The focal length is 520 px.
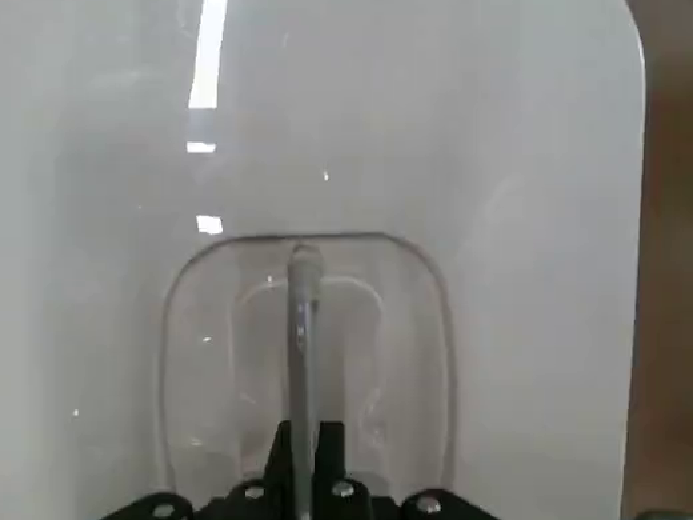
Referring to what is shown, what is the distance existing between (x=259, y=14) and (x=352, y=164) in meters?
0.050

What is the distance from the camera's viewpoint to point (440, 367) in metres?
0.172

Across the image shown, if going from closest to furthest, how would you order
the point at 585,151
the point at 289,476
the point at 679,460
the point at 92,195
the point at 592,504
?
the point at 289,476
the point at 92,195
the point at 585,151
the point at 592,504
the point at 679,460

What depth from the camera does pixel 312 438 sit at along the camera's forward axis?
0.459ft

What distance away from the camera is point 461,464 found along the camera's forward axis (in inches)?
6.96

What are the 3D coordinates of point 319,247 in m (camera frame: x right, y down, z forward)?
(-0.009, -0.004, 0.162)

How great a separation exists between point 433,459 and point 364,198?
9.3cm

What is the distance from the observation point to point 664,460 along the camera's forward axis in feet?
2.044

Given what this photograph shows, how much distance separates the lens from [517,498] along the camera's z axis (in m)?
0.181

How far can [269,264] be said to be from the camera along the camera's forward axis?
6.25 inches

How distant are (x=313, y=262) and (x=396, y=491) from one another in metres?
0.086

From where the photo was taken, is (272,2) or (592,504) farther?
(592,504)

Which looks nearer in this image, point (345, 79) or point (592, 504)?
point (345, 79)

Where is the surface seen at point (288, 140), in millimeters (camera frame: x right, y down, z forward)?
(-17, -35, 152)

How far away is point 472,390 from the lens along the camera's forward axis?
174 mm

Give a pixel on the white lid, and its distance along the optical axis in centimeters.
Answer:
[513,207], 16.7 centimeters

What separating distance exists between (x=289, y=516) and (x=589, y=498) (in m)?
0.129

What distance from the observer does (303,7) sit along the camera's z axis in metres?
0.147
